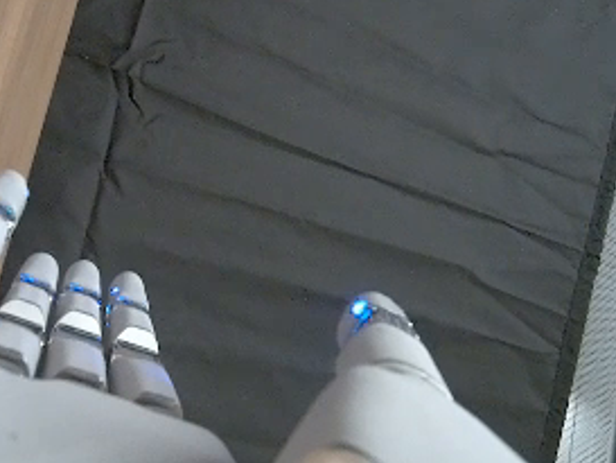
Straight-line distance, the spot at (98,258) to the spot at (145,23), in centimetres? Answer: roughly 28.5cm
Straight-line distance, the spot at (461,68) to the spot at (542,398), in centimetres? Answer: roughly 47.7cm
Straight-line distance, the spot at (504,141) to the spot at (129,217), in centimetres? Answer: roughly 57.9cm
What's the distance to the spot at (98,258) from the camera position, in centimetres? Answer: roughly 56.6cm
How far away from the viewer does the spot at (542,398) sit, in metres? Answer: roughly 0.875m
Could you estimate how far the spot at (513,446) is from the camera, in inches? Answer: roughly 33.4in
